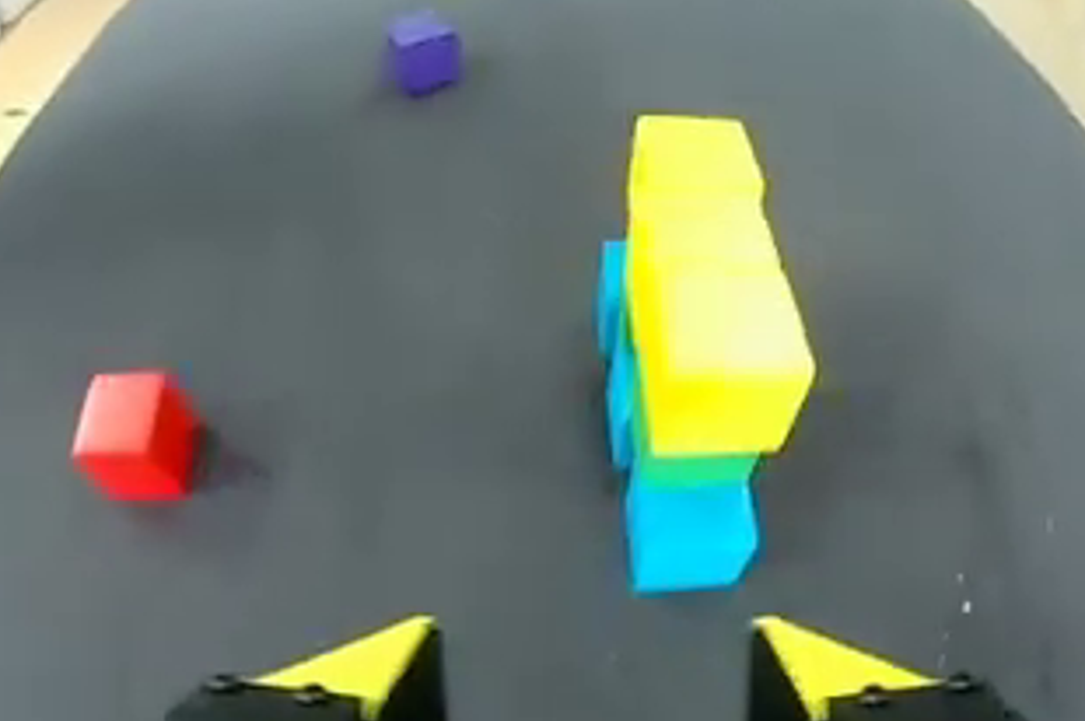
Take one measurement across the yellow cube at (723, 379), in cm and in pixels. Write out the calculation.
True size ≈ 4.2 cm
Opposite edges: (719, 265), (727, 454)
Size in pixels = √((727 − 719)² + (454 − 265)²) = 189 px
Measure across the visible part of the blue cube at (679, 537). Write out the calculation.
True size ≈ 3.4 cm
Opposite edges: (628, 537), (757, 537)
Size in pixels = 757 − 628 = 129 px
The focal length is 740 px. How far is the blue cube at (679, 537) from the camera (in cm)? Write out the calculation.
Depth = focal length × true size ÷ size in pixels = 740 × 3.4 ÷ 129 = 19.5 cm
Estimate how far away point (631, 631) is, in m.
0.198
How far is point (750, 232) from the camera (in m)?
0.171
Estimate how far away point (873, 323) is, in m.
0.280
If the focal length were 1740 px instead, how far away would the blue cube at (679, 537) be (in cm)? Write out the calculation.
Depth = focal length × true size ÷ size in pixels = 1740 × 3.4 ÷ 129 = 45.9 cm
